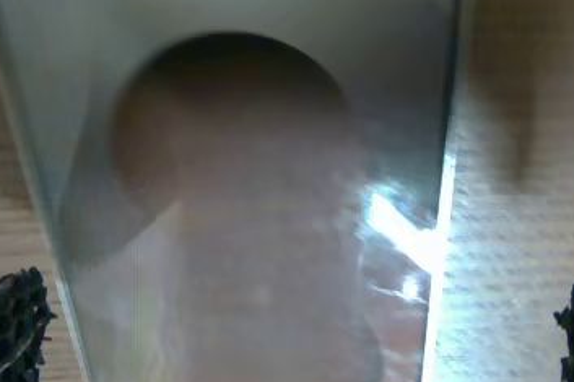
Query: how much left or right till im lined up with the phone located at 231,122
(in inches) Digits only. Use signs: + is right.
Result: -0.6
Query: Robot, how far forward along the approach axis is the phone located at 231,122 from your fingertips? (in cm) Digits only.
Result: 2.0
